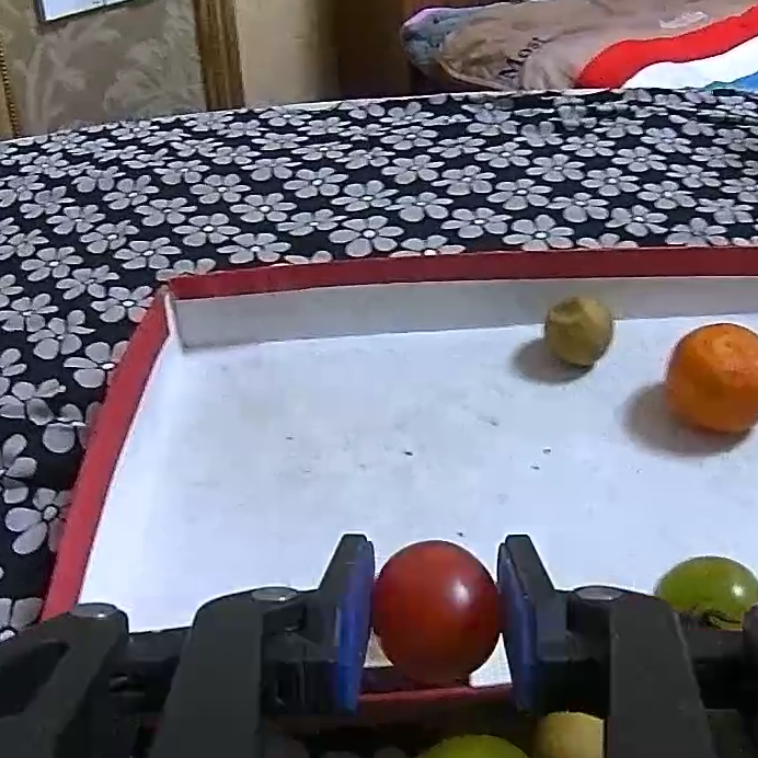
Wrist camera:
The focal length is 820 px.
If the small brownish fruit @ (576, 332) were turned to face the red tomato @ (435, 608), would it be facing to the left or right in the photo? left
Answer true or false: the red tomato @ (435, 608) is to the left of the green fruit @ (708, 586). true
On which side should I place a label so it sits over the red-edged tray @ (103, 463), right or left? left
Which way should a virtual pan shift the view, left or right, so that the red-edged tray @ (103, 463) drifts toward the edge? right
